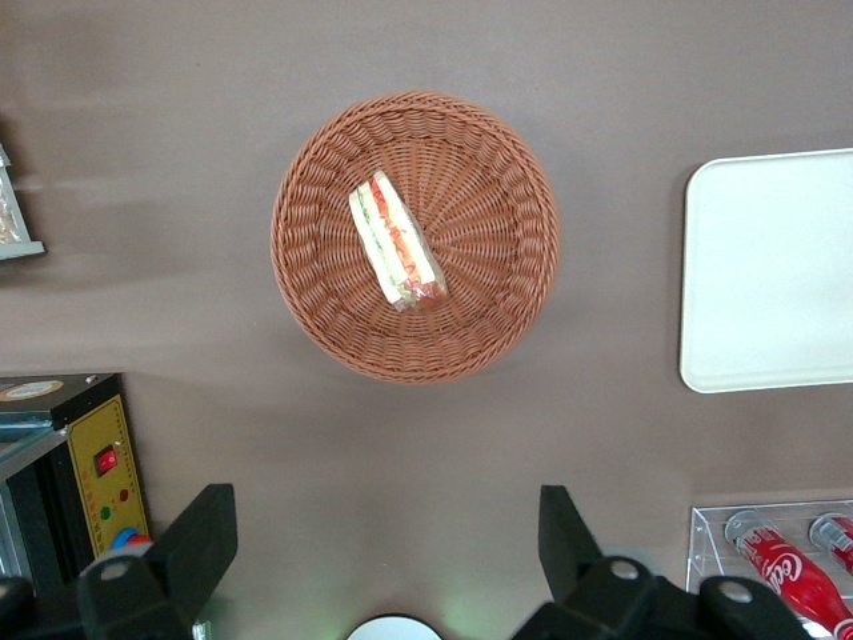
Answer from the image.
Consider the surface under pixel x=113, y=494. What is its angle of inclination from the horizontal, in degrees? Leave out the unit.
89
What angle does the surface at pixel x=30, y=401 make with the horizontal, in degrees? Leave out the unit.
90
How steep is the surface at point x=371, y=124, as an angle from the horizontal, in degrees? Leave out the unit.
62
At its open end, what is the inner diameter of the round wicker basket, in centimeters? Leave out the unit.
27.3
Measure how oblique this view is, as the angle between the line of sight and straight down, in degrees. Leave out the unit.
13
